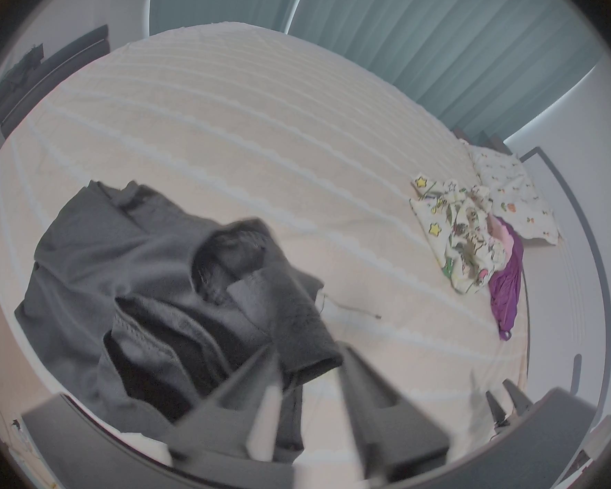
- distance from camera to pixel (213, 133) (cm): 20.8
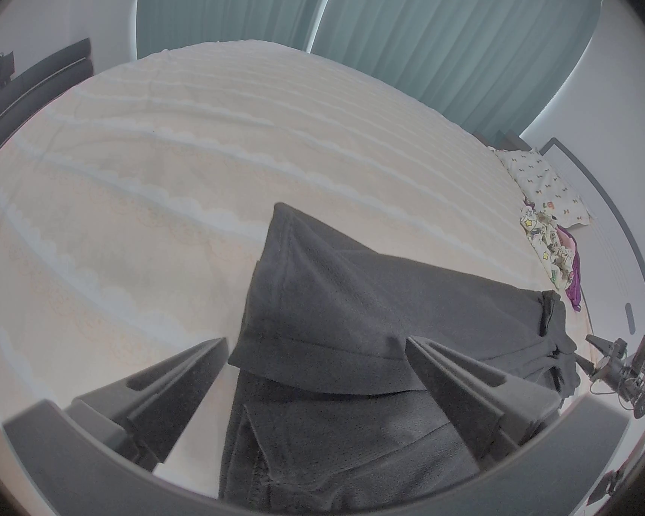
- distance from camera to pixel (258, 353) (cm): 8.6
